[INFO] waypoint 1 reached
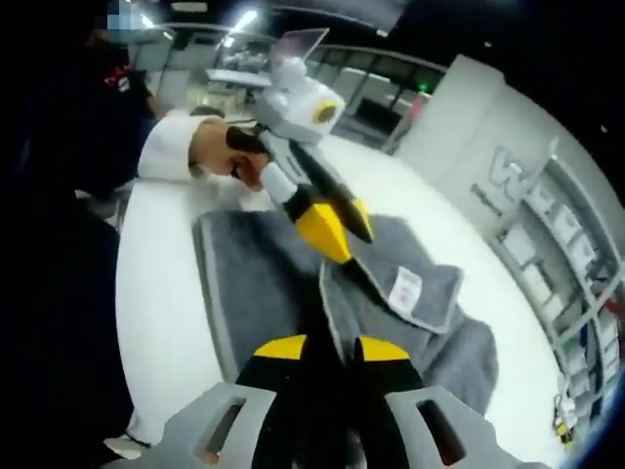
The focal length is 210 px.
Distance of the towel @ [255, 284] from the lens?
~16.2 centimeters
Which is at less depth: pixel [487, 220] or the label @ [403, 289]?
The label @ [403, 289]
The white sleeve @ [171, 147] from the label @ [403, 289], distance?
~30.7 centimeters
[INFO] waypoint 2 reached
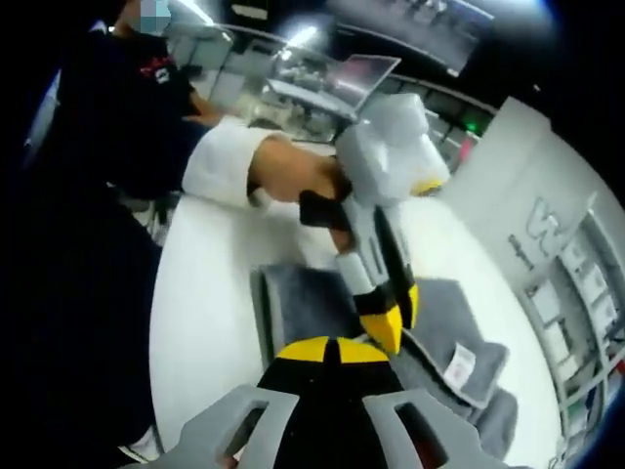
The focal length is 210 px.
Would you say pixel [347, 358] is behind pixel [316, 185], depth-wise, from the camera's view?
No
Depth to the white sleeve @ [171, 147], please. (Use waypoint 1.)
~16.9 centimeters
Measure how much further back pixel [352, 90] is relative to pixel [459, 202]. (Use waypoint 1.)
~133.3 centimeters
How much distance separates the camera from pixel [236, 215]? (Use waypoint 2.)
~21.1 centimeters
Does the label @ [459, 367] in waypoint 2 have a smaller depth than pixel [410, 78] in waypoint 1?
Yes
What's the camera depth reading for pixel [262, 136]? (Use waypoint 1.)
~15.8 centimeters
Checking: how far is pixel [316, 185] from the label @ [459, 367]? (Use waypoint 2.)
~24.0 centimeters
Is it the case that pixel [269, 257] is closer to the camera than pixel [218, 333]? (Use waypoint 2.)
No
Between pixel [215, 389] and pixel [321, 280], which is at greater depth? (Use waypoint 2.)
Pixel [321, 280]
